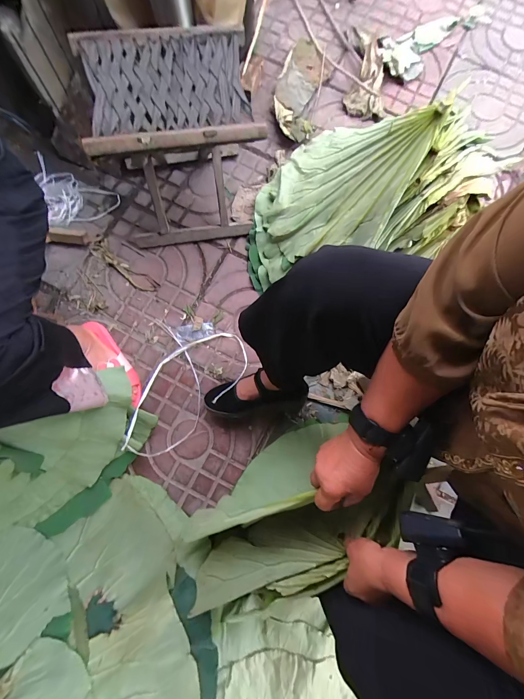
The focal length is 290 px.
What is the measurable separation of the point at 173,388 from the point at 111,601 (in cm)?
44.1

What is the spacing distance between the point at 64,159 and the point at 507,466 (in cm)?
121.4

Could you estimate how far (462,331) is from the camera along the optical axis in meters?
0.257

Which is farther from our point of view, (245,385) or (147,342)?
(147,342)

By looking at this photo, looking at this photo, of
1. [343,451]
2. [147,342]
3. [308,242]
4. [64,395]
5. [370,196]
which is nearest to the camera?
[343,451]

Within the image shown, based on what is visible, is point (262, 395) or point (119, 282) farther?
point (119, 282)

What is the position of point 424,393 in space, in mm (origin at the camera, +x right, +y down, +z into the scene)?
(172, 46, 304)

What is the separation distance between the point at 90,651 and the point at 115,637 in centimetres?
4.4

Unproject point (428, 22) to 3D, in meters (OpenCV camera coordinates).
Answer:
(0.550, -1.080, 0.948)

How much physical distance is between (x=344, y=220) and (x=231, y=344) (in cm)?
37.8

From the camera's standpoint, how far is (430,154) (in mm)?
482

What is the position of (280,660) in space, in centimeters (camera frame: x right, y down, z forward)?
(3.7, 61.8, 57.1)

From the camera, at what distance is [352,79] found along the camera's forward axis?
2.913 feet

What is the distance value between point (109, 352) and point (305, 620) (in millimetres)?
714

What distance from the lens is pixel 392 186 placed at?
50.4cm

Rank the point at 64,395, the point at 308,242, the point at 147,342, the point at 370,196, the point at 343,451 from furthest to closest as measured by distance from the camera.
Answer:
the point at 147,342 > the point at 308,242 > the point at 370,196 > the point at 64,395 > the point at 343,451

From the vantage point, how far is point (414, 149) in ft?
1.581

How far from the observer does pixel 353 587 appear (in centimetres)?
38.6

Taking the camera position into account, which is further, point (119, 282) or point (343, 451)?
point (119, 282)

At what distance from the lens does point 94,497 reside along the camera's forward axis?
0.626 metres

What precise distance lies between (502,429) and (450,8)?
149.6cm

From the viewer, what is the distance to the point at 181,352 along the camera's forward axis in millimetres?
717

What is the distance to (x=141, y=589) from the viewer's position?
59.5 cm
